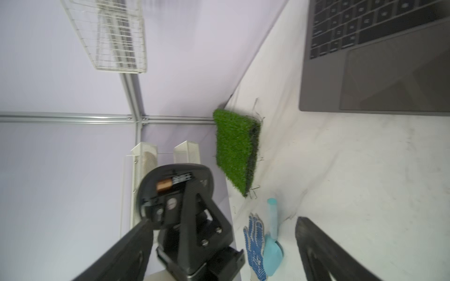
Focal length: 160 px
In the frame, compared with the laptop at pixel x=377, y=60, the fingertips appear lower.
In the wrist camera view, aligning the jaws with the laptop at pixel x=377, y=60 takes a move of 21 centimeters right and 8 centimeters up.
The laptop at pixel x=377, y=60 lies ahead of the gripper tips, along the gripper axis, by 17 centimeters.
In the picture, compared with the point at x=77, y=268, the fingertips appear higher.
